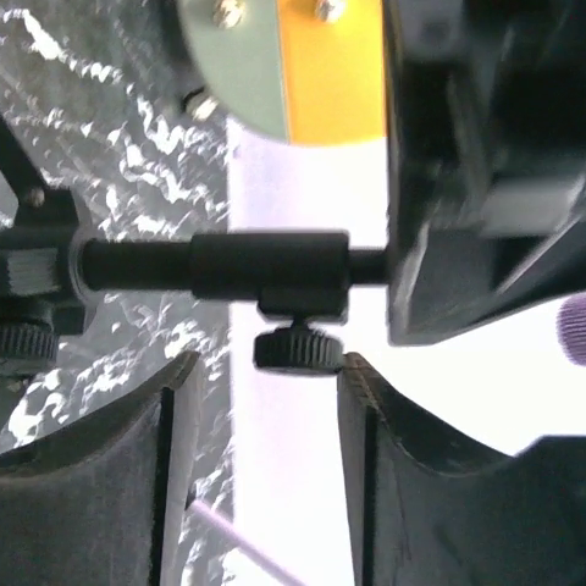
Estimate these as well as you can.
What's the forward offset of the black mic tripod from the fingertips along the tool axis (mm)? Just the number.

6

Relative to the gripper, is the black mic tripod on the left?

Yes

